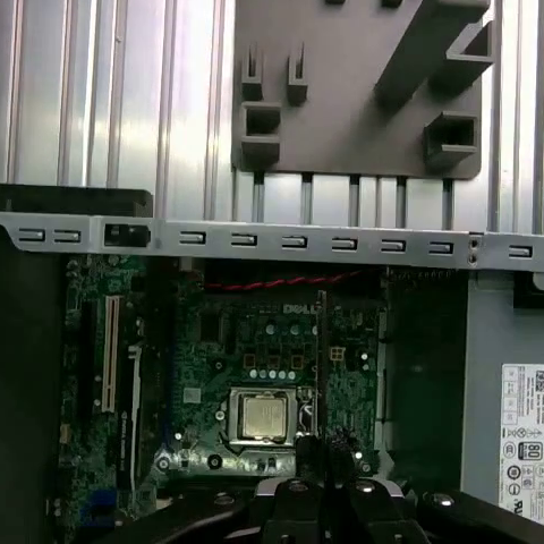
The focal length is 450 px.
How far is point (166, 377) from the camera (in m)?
0.326
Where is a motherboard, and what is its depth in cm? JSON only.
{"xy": [196, 379], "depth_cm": 35.0}
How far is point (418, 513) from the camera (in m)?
0.107
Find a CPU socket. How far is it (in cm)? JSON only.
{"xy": [262, 413], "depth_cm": 34.6}
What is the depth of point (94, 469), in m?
0.343
